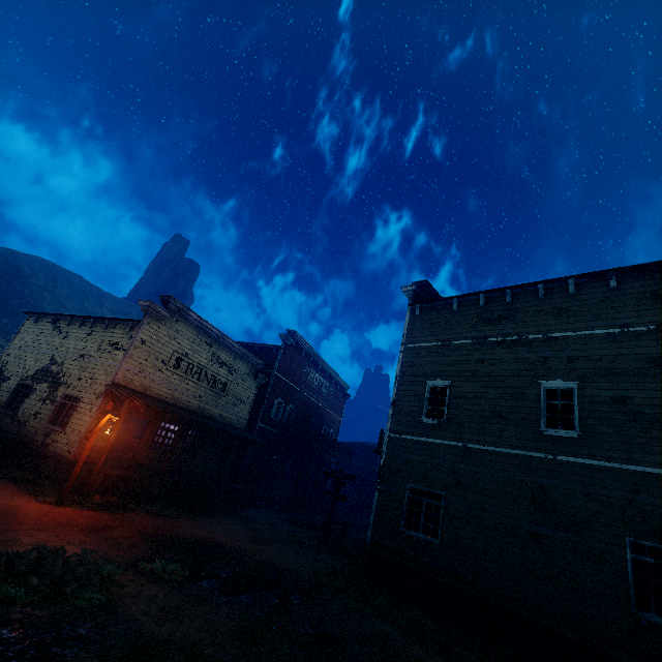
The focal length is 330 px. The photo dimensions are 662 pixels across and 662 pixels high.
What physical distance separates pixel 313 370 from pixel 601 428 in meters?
24.1

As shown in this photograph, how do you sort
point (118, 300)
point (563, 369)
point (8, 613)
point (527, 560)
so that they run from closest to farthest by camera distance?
point (8, 613) < point (527, 560) < point (563, 369) < point (118, 300)

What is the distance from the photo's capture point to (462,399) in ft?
40.2

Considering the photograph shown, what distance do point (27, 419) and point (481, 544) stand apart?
63.2ft

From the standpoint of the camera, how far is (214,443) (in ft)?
65.9

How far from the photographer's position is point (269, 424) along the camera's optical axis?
25.4 meters

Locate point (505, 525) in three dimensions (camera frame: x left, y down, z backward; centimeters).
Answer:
(-513, 574, -974)

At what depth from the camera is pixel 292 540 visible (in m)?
14.5

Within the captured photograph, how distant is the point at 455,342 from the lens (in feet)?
44.3

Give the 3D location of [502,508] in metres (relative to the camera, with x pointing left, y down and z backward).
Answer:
(-5.16, 5.35, -9.98)

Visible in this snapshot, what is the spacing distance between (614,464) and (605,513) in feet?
4.16

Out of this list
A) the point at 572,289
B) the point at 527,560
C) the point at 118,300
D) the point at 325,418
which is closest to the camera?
the point at 527,560

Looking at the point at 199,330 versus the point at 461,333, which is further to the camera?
the point at 199,330

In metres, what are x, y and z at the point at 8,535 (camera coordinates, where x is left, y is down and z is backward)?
(7.21, 4.57, -7.41)

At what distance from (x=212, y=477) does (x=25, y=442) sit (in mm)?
9313

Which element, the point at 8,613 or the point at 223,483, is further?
the point at 223,483

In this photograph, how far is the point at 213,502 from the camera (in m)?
16.5

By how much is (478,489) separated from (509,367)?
4.25 meters

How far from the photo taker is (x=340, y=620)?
25.5 feet

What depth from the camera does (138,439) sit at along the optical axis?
21500 mm

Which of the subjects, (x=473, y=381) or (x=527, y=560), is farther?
(x=473, y=381)

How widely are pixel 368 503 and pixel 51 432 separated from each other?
2581 centimetres

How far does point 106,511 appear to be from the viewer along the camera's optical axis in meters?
11.3
